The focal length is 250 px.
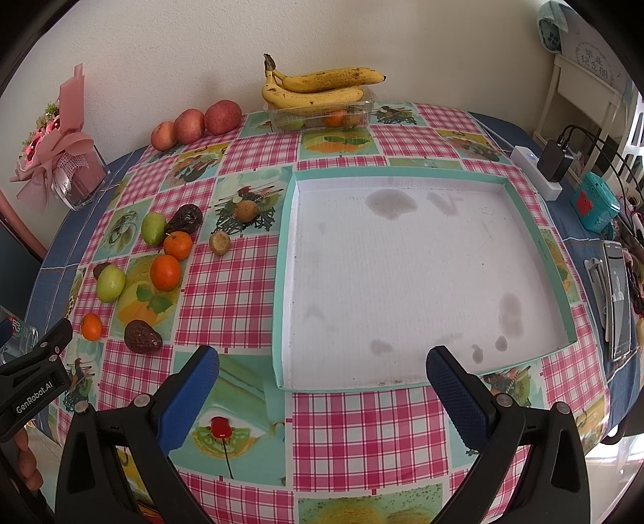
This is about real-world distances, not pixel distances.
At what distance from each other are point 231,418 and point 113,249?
1.078 feet

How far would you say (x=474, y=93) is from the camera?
378 mm

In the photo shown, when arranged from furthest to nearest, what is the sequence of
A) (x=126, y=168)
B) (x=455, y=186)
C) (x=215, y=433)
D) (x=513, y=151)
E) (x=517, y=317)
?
(x=126, y=168)
(x=513, y=151)
(x=455, y=186)
(x=517, y=317)
(x=215, y=433)

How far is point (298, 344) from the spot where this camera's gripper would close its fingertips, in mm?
79

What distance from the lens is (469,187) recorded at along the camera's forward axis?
0.27 meters

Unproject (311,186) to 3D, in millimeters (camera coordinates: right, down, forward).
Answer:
(-11, -110, 285)

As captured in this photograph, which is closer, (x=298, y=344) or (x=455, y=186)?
(x=298, y=344)

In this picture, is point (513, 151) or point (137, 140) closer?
point (513, 151)

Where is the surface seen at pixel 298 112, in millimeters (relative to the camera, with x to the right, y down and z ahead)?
(-36, -261, 329)

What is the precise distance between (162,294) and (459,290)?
1.043ft

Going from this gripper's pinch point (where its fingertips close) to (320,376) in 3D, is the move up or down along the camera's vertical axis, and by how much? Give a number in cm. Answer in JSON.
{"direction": "down", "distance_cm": 4.4}

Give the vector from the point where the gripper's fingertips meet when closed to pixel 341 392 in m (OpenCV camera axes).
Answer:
(0.015, 0.052, 0.046)

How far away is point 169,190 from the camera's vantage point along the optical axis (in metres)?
0.34

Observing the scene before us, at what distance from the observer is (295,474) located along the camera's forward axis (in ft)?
0.49

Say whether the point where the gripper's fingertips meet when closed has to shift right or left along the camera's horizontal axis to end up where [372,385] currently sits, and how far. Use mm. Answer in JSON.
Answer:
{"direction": "right", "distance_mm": 41}

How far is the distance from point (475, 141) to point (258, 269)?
441 mm

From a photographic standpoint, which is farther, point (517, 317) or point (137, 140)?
point (137, 140)

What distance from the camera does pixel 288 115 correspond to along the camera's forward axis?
33.6 centimetres

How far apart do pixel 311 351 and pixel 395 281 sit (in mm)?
99

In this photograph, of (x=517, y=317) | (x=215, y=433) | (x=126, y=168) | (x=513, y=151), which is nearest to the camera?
(x=215, y=433)

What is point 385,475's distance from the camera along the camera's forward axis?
141 millimetres

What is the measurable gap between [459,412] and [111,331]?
13.78 inches

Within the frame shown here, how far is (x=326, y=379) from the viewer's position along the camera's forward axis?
187mm

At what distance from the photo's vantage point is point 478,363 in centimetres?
17.7

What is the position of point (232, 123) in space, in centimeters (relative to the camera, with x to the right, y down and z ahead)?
(-17.7, -30.9, 40.4)

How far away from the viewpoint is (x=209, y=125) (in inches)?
15.35

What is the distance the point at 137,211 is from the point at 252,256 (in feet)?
0.88
